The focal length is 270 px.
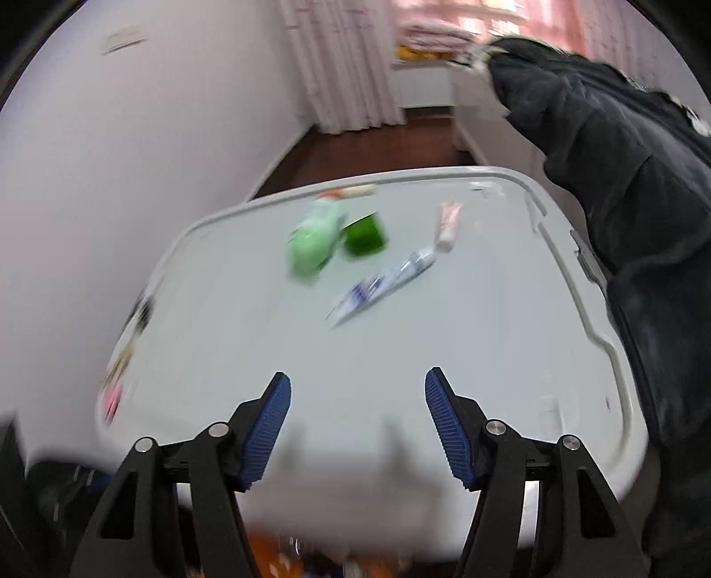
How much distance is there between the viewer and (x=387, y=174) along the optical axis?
380mm

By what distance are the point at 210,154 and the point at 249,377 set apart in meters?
0.961

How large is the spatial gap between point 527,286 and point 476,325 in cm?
7.0

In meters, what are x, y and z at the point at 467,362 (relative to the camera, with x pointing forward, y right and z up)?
(0.198, 0.085, -0.043)

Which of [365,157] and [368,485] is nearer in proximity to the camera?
[368,485]

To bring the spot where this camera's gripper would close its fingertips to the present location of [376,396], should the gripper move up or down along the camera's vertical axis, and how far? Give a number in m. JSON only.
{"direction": "down", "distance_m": 0.031}

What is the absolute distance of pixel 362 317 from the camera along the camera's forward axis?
0.248 metres

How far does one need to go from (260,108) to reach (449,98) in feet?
4.154

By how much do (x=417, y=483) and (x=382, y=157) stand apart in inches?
57.39

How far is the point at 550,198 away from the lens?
27.9cm

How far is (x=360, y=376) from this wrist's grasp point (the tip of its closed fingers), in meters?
0.086

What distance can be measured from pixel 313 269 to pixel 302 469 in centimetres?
20.2

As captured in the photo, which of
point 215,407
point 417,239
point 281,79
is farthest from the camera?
point 281,79

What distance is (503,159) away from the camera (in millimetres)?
589

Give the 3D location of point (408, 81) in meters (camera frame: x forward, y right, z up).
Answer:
(1.336, 0.333, 1.508)

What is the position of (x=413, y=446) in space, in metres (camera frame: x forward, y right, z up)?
(0.170, 0.038, -0.096)

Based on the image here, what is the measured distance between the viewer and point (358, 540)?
0.135 m

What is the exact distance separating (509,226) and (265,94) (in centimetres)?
148.0

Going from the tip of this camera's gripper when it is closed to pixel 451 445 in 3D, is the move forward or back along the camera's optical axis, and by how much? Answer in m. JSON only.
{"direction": "back", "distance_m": 0.051}

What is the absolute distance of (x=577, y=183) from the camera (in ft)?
0.825

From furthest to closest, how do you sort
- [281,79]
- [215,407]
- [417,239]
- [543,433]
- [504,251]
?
[281,79]
[417,239]
[504,251]
[215,407]
[543,433]

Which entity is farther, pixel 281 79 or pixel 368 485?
pixel 281 79

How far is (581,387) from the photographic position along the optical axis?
15.4 centimetres

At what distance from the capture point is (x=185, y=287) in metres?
0.348

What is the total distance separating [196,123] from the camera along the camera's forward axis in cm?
68.2

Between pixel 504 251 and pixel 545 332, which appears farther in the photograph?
pixel 504 251

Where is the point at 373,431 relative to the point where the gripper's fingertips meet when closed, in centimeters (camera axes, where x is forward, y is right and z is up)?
(5.4, 0.9, -5.3)
